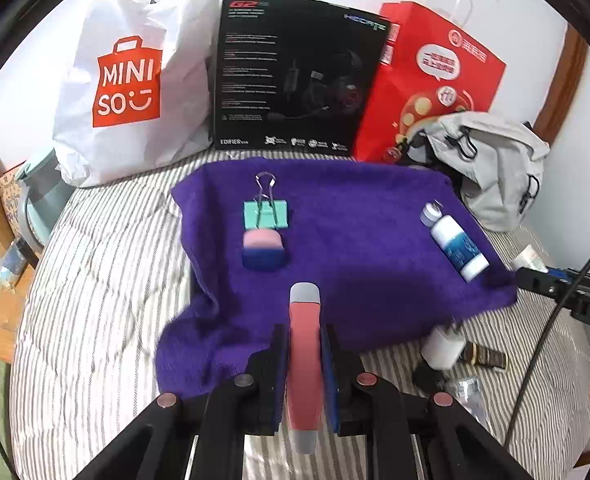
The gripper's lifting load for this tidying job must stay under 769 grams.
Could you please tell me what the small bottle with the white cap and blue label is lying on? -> It is lying on the purple cloth.
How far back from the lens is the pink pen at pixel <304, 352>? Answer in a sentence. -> The image puts the pink pen at pixel <304, 352> at a depth of 10.1 cm.
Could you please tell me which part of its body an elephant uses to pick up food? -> Its trunk
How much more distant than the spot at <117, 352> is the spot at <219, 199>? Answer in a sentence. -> Along the optical axis, the spot at <219, 199> is offset behind the spot at <117, 352> by 10.3 cm.
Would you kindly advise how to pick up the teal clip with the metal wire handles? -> Grip it gently by its sides without squeezing the wire handles together, so it doesn't open.
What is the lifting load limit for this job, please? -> Under 769 grams
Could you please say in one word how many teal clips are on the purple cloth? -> One
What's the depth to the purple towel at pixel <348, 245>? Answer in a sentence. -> The distance from the camera to the purple towel at pixel <348, 245> is 24.7 cm.
